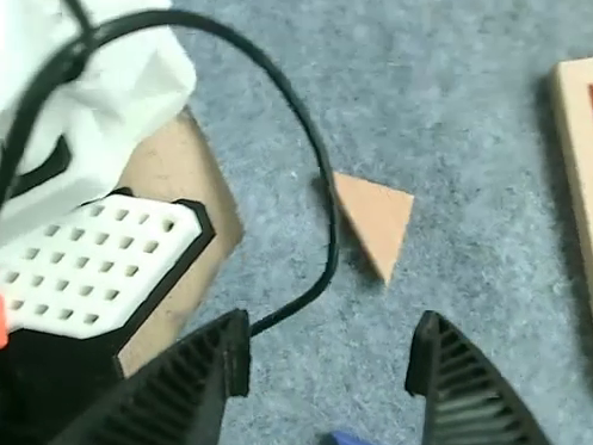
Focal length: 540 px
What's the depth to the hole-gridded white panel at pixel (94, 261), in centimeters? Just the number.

18

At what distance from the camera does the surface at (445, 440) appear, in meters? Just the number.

0.08

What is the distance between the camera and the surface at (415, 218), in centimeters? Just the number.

20

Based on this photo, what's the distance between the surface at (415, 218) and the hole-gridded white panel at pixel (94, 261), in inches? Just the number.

4

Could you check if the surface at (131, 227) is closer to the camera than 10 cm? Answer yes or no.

No

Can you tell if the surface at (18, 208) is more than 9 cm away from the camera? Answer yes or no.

Yes

